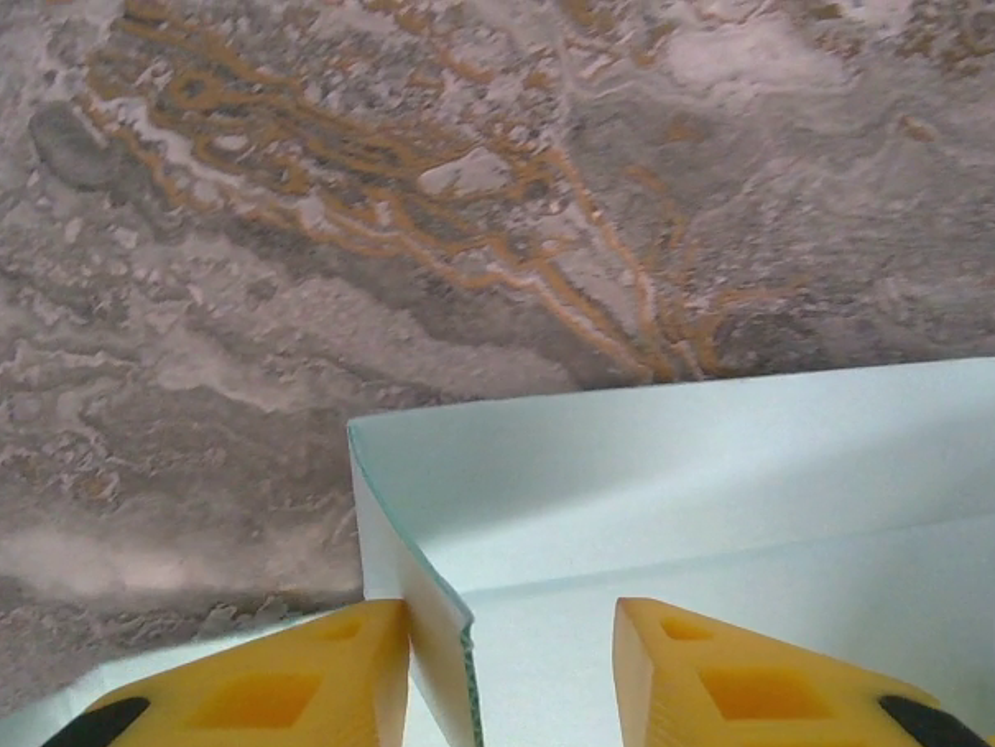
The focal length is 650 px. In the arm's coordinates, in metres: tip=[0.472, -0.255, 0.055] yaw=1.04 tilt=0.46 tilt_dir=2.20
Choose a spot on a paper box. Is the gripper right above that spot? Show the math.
Paper box: pixel (828, 512)
Going straight down, the gripper lands at: (479, 572)
Error right in the picture ≈ 0.075 m
Error up in the picture ≈ 0.008 m
Picture right, in the arm's axes = (cos(yaw), sin(yaw)) = (cos(1.04), sin(1.04)) = (0.506, 0.862)
Picture up, in the arm's axes = (-sin(yaw), cos(yaw)) = (-0.862, 0.506)
Move = error right * picture right + error up * picture up = 0.075 * (0.506, 0.862) + 0.008 * (-0.862, 0.506) = (0.031, 0.069) m
New position = tip + move = (0.472, -0.255) + (0.031, 0.069) = (0.503, -0.186) m
Distance to move = sqrt(0.031^2 + 0.069^2) = 0.076 m
Lined up (within 0.02 m)? 0.076 >= 0.02, so no
